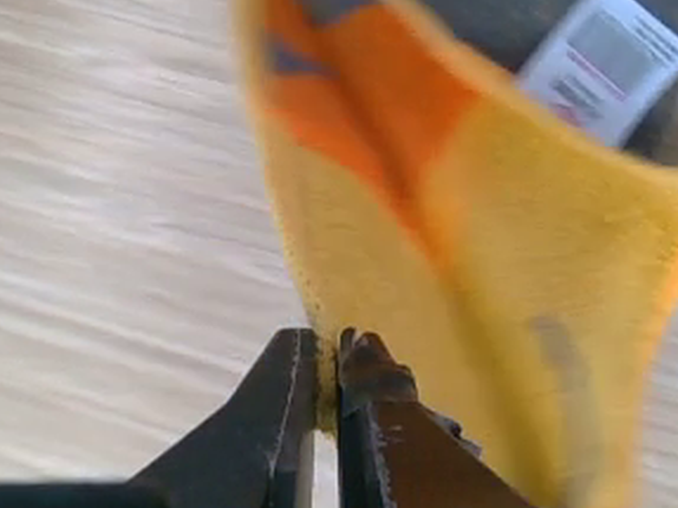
Question: Looking at the white label, how wide is it?
A) 21 millimetres
B) 32 millimetres
Answer: B)

Question: Estimate the camera's range to the white label.
A) 155 millimetres
B) 238 millimetres
Answer: B)

